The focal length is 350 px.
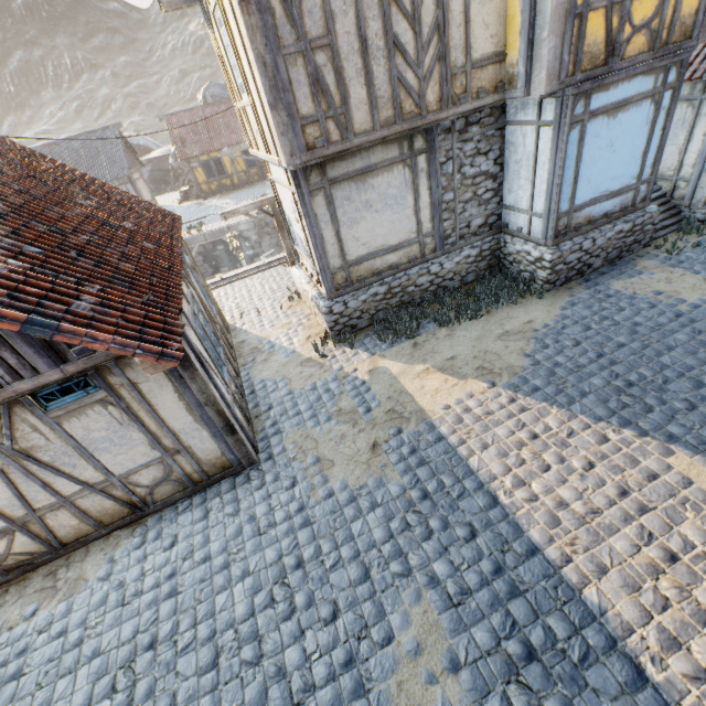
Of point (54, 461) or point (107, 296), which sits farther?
point (54, 461)

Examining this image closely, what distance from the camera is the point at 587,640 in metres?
3.62

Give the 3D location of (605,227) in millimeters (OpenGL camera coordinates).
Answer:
(5897, 2929, -8258)

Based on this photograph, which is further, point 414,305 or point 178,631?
point 414,305

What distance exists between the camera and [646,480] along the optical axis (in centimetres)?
470

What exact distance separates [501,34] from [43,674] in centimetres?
1193

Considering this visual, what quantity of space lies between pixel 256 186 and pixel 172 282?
2553 cm

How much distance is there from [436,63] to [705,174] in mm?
7916

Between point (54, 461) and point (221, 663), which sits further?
point (54, 461)

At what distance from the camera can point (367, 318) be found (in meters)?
8.83

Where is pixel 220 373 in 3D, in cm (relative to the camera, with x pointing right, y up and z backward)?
(-234, -36, -621)

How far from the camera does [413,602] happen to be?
420cm

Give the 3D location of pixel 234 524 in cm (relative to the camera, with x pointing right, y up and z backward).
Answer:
(-185, -267, -549)

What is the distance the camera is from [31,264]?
4.02 m

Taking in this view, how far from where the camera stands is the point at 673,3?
20.9 feet

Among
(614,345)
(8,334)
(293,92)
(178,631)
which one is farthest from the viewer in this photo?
(614,345)

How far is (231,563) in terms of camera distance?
16.5ft

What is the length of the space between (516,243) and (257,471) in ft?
26.0

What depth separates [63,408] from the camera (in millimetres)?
4527

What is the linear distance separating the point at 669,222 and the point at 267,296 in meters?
11.6

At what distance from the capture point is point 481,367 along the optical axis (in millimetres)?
6980

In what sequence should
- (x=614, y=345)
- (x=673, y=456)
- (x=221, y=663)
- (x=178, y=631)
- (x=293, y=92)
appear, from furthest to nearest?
(x=614, y=345) > (x=293, y=92) > (x=673, y=456) > (x=178, y=631) > (x=221, y=663)

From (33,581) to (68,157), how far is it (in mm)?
31594
